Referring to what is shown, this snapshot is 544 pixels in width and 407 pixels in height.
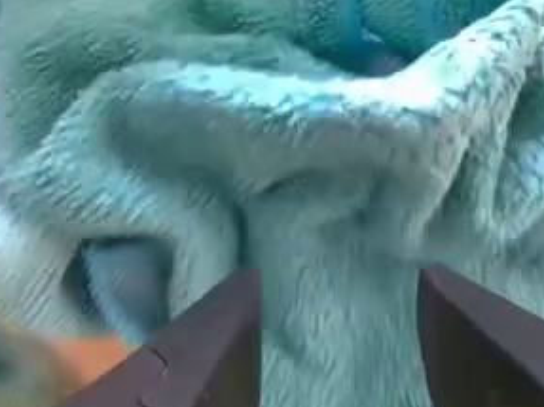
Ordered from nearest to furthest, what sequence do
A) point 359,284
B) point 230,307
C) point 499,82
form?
point 230,307
point 499,82
point 359,284

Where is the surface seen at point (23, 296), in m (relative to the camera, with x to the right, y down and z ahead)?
(-0.054, 0.020, 0.137)

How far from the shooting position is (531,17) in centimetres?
12.2

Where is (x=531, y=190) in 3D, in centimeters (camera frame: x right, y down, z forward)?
(5.5, -0.3, 12.8)

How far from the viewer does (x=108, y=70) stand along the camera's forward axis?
134mm

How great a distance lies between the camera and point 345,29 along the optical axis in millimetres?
145

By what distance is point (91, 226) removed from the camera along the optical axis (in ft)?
0.429

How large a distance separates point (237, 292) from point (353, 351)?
5.9cm

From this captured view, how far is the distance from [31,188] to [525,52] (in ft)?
0.346

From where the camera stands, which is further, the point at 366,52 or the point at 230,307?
the point at 366,52

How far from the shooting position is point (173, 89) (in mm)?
125

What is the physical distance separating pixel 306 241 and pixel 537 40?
6.4 cm

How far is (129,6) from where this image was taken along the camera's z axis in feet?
0.437

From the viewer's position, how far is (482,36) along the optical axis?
12.0cm

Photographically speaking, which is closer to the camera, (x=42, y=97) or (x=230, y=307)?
(x=230, y=307)

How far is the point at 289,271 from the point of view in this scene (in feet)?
0.446

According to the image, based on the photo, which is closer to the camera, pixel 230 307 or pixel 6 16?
pixel 230 307

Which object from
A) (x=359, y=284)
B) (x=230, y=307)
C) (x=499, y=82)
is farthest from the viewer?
(x=359, y=284)

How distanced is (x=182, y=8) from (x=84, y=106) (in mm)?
31

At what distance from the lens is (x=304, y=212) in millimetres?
131

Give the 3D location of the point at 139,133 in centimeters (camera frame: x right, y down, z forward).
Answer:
(-2.8, -1.5, 13.0)

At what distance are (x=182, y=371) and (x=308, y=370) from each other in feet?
0.257
